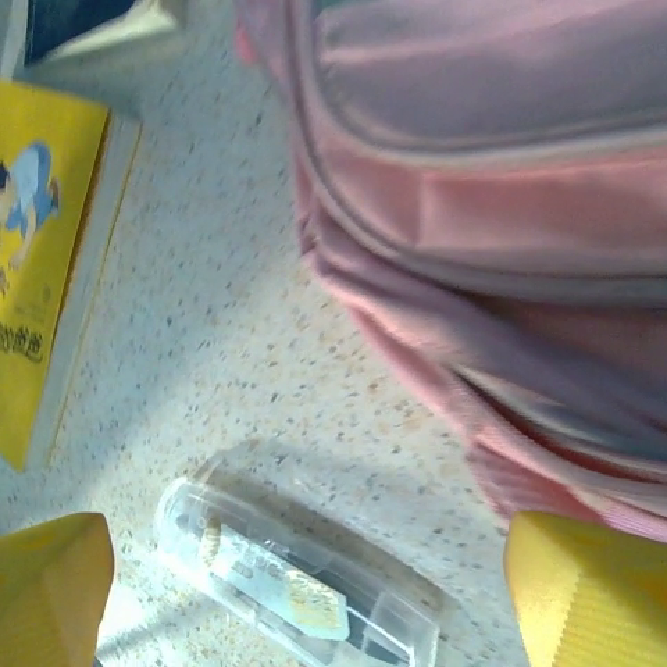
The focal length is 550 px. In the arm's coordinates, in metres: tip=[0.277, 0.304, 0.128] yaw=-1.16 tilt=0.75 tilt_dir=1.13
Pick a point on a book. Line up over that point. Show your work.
Book: at (54, 153)
Where the gripper would land: (480, 457)
Offset right in the image ≈ -0.216 m
Offset up in the image ≈ 0.154 m
Image right, in the arm's axes = (cos(yaw), sin(yaw)) = (cos(-1.16), sin(-1.16)) = (0.399, -0.917)
Image up, in the arm's axes = (-sin(yaw), cos(yaw)) = (0.917, 0.399)
Move = offset right × image right + offset up × image up = -0.216 × (0.399, -0.917) + 0.154 × (0.917, 0.399) = (0.055, 0.260) m
Goal = tip + move = (0.277, 0.304) + (0.055, 0.260) = (0.332, 0.564) m
Length of the move = √(0.055² + 0.260²) = 0.266 m
Lined up already (within 0.02 m)? 0.266 ≥ 0.02, so no
